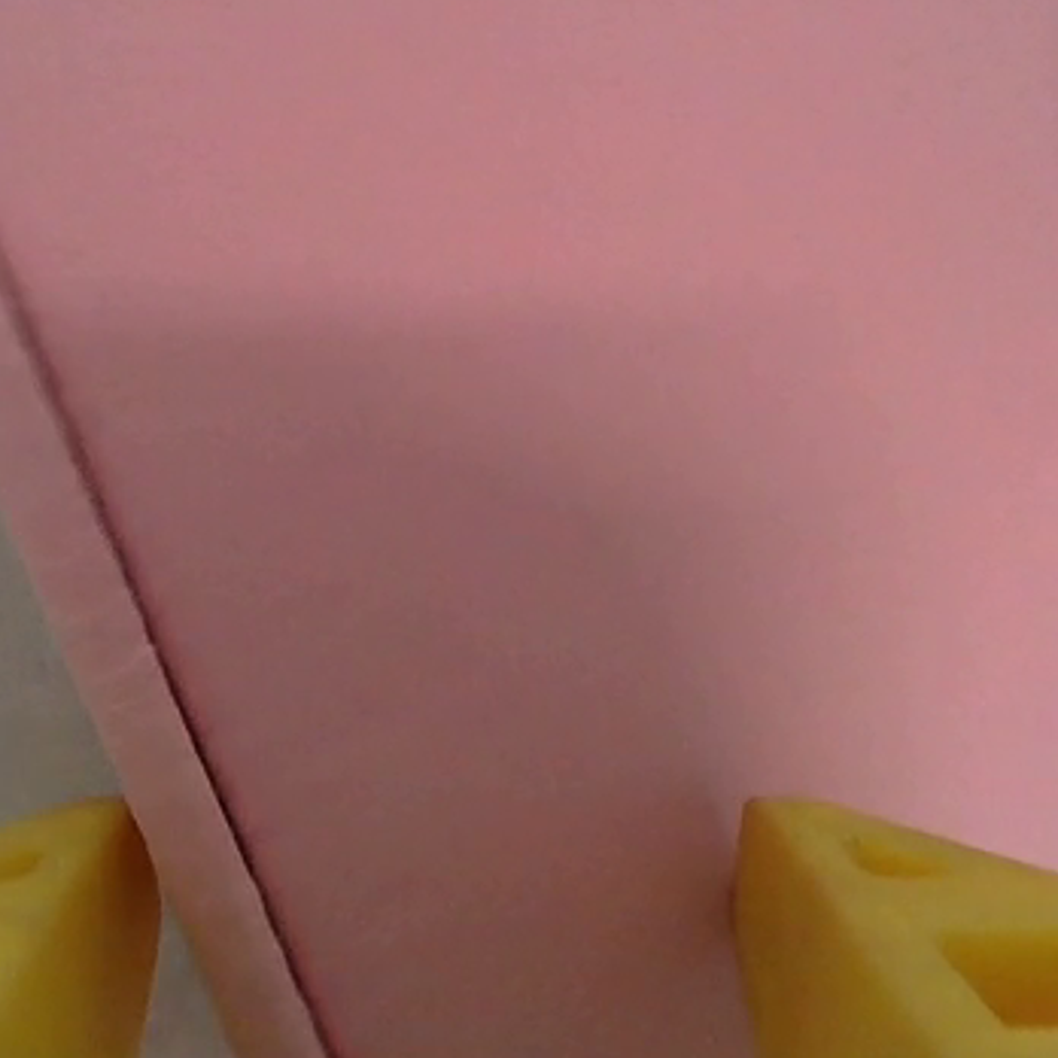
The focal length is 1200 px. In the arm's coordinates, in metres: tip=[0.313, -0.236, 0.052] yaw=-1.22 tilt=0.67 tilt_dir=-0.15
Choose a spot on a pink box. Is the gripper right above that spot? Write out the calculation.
Pink box: pixel (694, 357)
Spot straight below the gripper: (442, 869)
Offset right in the image ≈ 0.018 m
Offset up in the image ≈ 0.039 m
Image right, in the arm's axes = (cos(yaw), sin(yaw)) = (cos(-1.22), sin(-1.22)) = (0.344, -0.939)
Image up, in the arm's axes = (-sin(yaw), cos(yaw)) = (0.939, 0.344)
Move = offset right × image right + offset up × image up = 0.018 × (0.344, -0.939) + 0.039 × (0.939, 0.344) = (0.043, -0.003) m
Goal = tip + move = (0.313, -0.236) + (0.043, -0.003) = (0.356, -0.239) m
Length of the move = √(0.043² + (-0.003)²) = 0.043 m
Lined up (within 0.02 m)? 0.043 ≥ 0.02, so no
